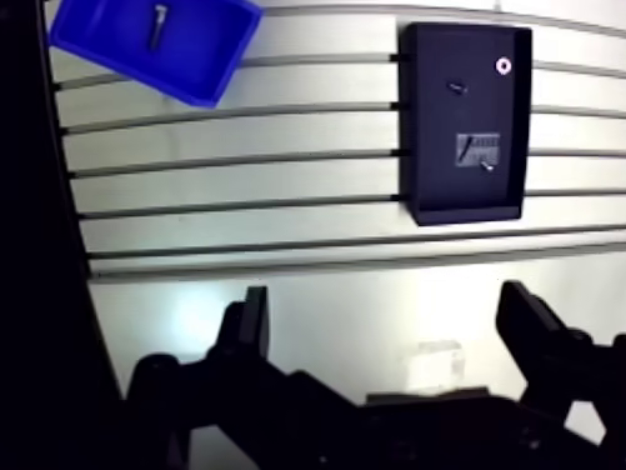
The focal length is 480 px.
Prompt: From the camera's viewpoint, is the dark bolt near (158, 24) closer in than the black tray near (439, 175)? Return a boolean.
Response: true

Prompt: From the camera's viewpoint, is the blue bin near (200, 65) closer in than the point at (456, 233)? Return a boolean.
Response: true

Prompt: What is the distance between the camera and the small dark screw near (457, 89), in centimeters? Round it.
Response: 46

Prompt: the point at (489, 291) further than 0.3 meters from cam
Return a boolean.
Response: true

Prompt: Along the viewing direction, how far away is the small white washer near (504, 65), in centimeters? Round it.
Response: 45

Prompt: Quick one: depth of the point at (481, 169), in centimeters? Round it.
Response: 50

